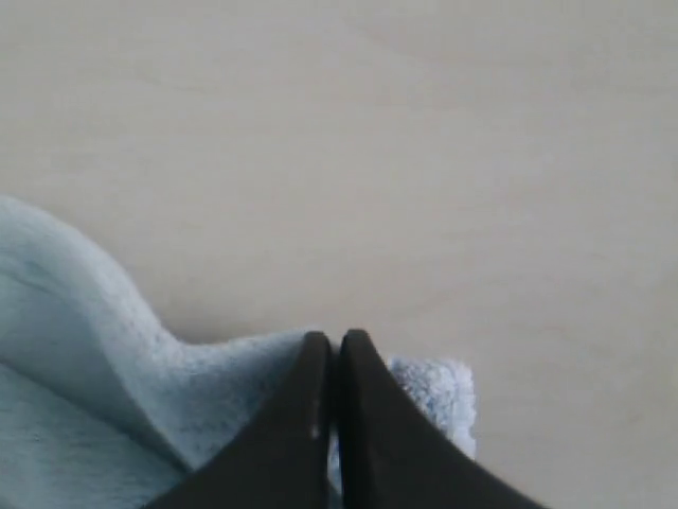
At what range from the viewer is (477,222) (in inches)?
5.61

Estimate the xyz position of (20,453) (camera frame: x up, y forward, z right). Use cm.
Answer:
(-5.6, 13.5, -8.1)

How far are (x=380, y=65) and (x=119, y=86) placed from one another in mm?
83

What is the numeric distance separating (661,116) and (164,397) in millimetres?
139

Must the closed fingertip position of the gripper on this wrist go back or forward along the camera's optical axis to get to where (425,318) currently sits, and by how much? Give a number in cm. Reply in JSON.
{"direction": "forward", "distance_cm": 2.7}

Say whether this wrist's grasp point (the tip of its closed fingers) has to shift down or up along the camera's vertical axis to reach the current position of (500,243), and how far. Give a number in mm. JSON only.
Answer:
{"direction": "up", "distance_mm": 29}

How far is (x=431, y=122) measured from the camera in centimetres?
14.4

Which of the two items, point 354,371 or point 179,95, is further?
point 179,95

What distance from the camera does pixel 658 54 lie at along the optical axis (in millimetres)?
129

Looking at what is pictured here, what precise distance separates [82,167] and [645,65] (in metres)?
0.166

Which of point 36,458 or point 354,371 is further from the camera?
point 36,458

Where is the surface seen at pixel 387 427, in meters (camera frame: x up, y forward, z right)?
(-0.029, 0.079, 0.007)

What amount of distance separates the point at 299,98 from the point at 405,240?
0.051m

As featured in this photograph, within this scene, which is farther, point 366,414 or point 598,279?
point 598,279

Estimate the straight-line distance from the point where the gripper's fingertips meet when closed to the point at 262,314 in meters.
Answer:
0.046

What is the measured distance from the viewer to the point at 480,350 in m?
0.144

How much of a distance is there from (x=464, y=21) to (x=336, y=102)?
40 mm

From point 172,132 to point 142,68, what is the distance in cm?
2.2

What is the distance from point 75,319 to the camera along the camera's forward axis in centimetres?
13.7

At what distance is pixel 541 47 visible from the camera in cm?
13.6

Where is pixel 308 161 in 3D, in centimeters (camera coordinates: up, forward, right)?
(2.1, 15.3, -0.8)

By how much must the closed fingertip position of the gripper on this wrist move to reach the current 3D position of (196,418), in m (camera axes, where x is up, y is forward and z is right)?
(-0.011, 0.003, -0.032)

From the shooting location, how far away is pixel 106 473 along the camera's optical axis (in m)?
0.133

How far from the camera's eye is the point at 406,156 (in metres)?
0.146

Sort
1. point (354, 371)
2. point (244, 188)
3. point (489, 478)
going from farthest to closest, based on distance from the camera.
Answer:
point (244, 188), point (354, 371), point (489, 478)

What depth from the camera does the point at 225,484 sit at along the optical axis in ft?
0.207

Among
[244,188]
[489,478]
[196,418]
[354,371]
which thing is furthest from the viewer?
[244,188]
